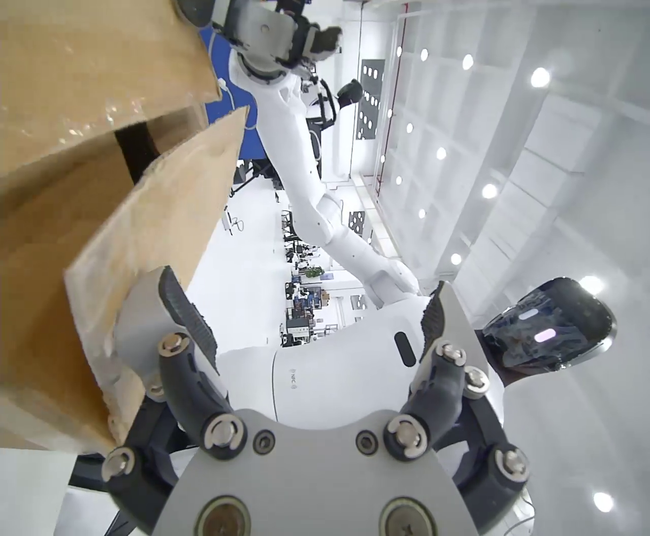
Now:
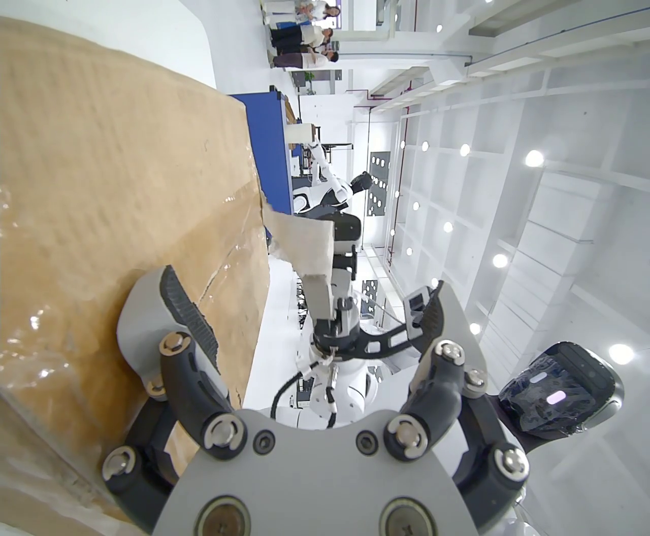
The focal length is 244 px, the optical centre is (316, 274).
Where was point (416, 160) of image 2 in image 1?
[413, 72]
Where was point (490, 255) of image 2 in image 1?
[480, 185]
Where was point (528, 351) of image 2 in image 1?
[503, 280]
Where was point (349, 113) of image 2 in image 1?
[338, 8]
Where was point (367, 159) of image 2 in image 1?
[358, 69]
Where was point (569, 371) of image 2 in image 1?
[563, 309]
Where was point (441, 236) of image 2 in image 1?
[432, 163]
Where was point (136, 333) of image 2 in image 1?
moved
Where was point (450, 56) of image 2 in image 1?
out of view
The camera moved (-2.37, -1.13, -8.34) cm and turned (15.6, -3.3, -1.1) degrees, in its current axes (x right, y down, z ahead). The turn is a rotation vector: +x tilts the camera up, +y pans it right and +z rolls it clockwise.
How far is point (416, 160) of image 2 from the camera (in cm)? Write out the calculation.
In image 1: (413, 72)
Lens distortion: too large to triangulate
Estimated depth ~ 692.0 cm
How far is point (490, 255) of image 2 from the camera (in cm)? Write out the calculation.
In image 1: (480, 185)
Lens distortion: small
Without the rotation = (480, 185) rotated by (-15.6, 3.3, 1.1) degrees = (492, 256)
Disparity in x = 492 - 490 = 2 px, too small to triangulate
Estimated depth ~ 497.6 cm
